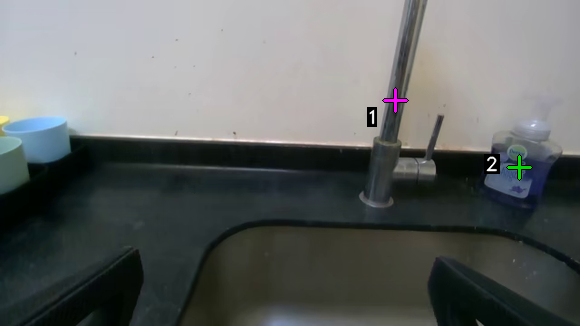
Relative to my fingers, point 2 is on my right.
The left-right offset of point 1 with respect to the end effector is 12.6cm right.
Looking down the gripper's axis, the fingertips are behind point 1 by 28.9cm.
